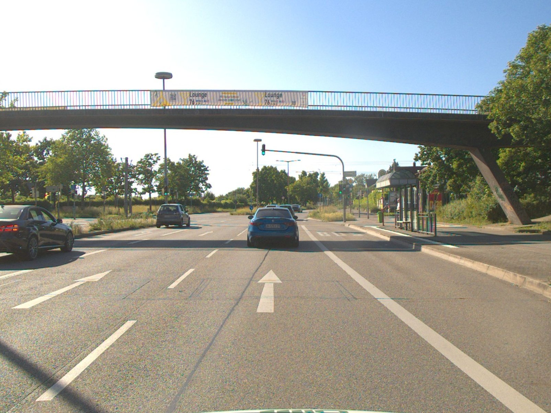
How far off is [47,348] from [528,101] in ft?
78.2

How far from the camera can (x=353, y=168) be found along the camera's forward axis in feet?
153

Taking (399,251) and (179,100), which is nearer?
(399,251)

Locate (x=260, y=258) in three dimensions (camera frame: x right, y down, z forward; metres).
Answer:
(-0.42, 1.42, 15.87)

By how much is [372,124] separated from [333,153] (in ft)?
57.9

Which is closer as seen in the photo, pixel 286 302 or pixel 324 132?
pixel 286 302

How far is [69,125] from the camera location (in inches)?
1155

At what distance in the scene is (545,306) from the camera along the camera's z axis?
850 cm

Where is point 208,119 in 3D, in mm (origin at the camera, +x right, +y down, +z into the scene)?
(-3556, -4375, 29292)

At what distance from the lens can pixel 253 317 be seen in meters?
7.79

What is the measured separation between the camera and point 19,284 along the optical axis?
11231mm

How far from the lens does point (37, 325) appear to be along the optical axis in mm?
7438

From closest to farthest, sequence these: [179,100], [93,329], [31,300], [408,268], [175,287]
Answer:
1. [93,329]
2. [31,300]
3. [175,287]
4. [408,268]
5. [179,100]

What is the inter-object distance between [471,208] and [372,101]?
37.5ft

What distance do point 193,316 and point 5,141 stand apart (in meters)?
36.8

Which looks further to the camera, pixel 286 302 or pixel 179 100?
pixel 179 100

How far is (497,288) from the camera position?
33.4 feet

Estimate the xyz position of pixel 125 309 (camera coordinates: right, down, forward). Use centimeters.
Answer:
(-227, 148, 843)

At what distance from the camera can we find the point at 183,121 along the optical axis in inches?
1155

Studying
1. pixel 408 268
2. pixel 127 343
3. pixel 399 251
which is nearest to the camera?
pixel 127 343

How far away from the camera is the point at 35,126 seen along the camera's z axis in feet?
96.0

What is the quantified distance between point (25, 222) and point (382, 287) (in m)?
10.4

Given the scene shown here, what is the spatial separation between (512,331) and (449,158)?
3503 cm
